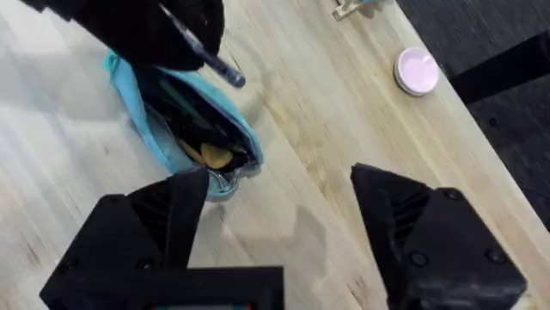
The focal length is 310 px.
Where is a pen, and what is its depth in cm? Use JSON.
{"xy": [209, 57], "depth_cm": 23.8}
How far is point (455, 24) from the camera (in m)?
1.719
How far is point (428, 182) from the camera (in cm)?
51.0
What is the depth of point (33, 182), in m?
0.376
